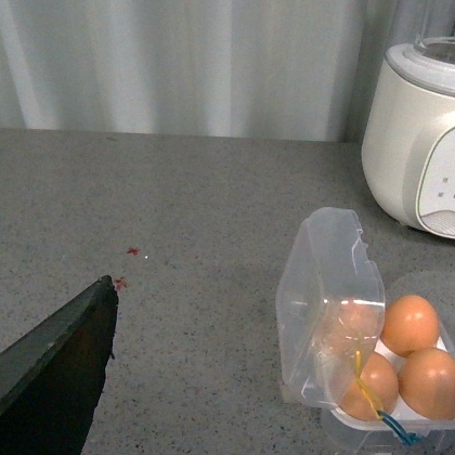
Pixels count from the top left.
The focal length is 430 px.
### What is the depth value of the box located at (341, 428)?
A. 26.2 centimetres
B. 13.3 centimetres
A. 26.2 centimetres

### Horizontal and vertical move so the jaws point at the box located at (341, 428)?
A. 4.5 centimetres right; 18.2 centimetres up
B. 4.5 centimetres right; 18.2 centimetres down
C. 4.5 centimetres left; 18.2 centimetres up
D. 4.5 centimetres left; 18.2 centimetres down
B. 4.5 centimetres right; 18.2 centimetres down

